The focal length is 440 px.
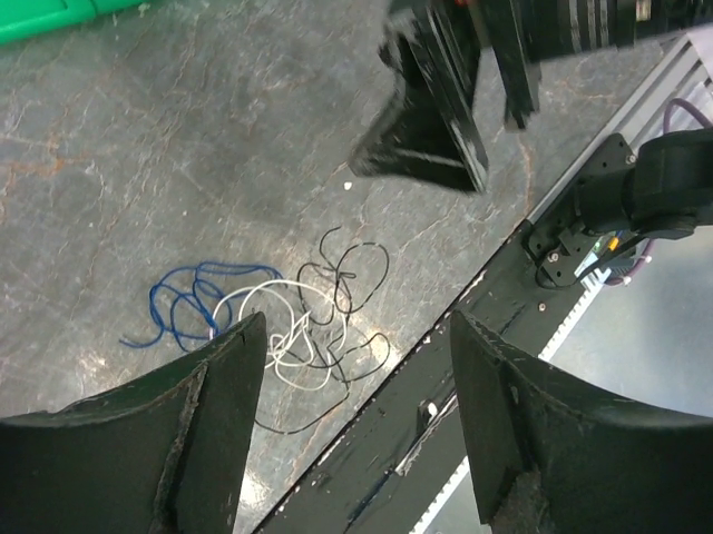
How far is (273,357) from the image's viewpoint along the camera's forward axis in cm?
35.2

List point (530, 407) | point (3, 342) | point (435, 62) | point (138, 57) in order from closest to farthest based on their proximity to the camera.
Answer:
1. point (530, 407)
2. point (435, 62)
3. point (3, 342)
4. point (138, 57)

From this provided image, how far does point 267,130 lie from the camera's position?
0.36 meters

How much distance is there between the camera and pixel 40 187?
0.29 m

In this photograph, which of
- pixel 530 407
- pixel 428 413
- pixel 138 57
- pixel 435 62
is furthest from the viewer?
pixel 428 413

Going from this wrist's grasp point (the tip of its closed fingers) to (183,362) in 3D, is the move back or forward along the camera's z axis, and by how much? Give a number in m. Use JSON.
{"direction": "back", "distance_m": 0.048}

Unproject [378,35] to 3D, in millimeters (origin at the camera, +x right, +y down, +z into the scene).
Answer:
(14, -215, 400)

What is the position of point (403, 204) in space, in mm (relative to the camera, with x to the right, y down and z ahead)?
(37, -59, 405)

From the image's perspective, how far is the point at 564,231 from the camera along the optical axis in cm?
46.0

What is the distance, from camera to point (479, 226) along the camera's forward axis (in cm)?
43.8

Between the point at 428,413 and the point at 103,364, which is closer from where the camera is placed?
the point at 103,364

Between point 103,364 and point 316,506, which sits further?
point 316,506

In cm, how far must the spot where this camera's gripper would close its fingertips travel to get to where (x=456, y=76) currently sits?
9.4

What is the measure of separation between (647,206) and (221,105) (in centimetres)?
37.2

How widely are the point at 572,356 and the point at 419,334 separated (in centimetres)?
19.5

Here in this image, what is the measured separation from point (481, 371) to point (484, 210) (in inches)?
13.94

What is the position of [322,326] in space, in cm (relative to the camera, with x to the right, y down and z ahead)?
(-3.5, 5.0, 37.1)

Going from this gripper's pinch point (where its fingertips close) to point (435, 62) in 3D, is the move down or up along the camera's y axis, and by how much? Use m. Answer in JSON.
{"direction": "up", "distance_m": 0.089}

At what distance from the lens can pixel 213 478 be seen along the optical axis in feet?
0.31

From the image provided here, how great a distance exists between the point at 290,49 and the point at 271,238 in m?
0.16

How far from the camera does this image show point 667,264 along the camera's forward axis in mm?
549

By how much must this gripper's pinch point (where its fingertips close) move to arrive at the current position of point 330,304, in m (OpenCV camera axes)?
(-0.026, 0.012, 0.226)

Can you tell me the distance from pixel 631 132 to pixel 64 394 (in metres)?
0.64

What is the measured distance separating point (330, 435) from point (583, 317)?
311 millimetres

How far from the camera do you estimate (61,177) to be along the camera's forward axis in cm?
30.1

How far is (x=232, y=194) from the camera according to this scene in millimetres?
345

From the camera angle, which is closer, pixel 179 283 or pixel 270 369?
pixel 179 283
